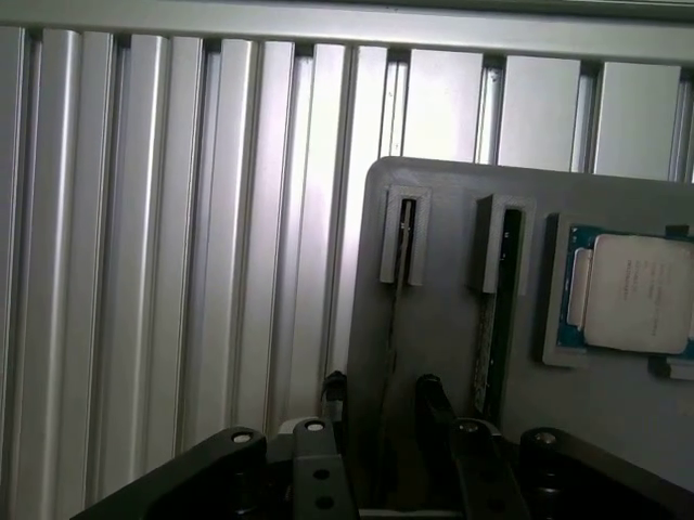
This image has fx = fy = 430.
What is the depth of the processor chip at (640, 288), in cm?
15.7
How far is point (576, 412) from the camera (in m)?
0.169
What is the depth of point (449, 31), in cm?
17.4
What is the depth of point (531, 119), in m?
0.173
